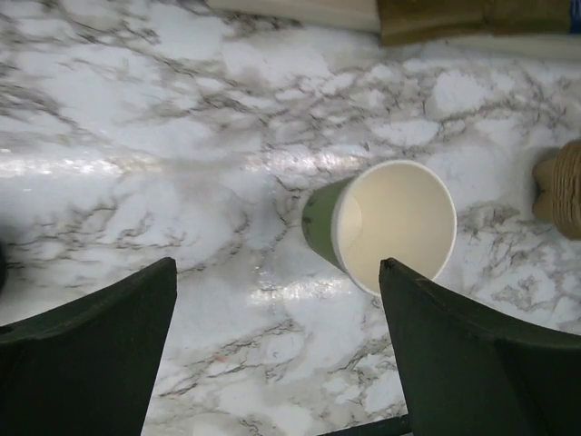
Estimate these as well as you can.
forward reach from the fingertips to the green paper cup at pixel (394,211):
3.6 inches
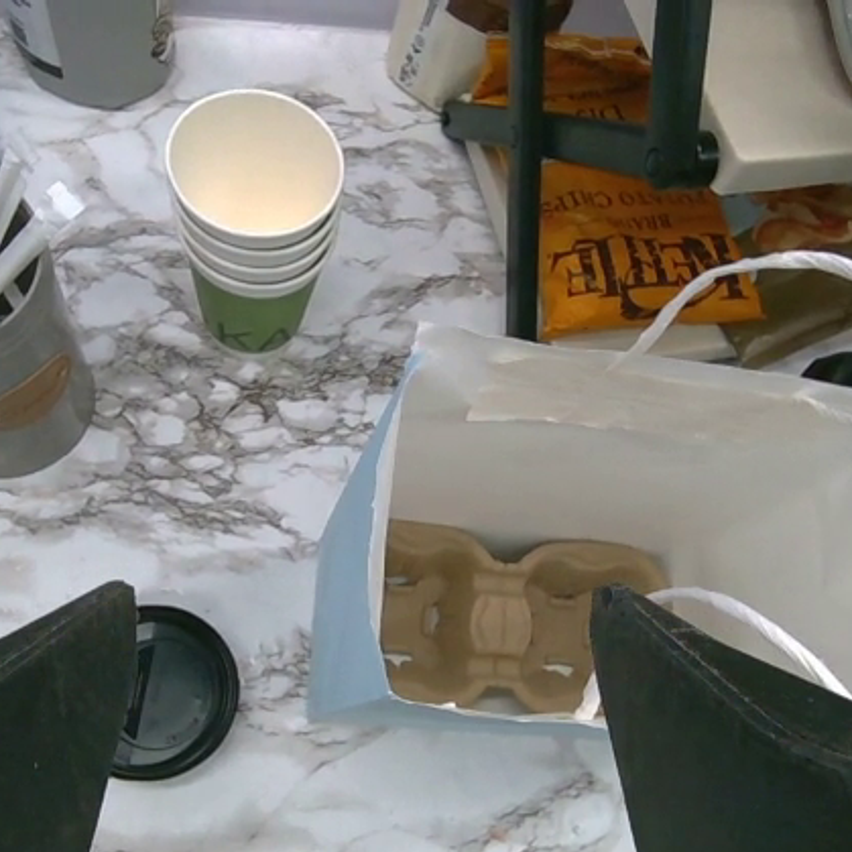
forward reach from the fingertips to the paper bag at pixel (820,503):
5.6 inches
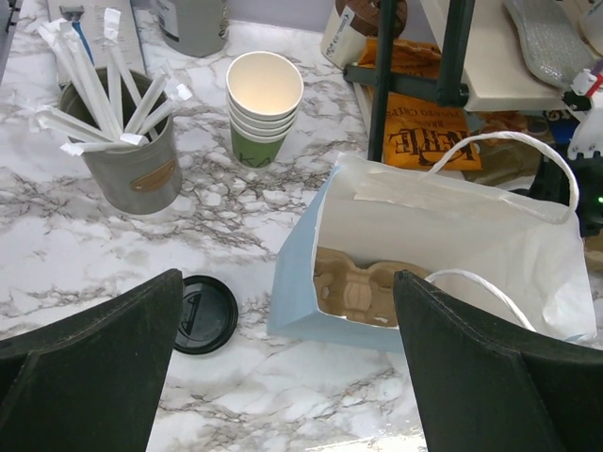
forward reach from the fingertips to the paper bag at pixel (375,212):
6.2 inches
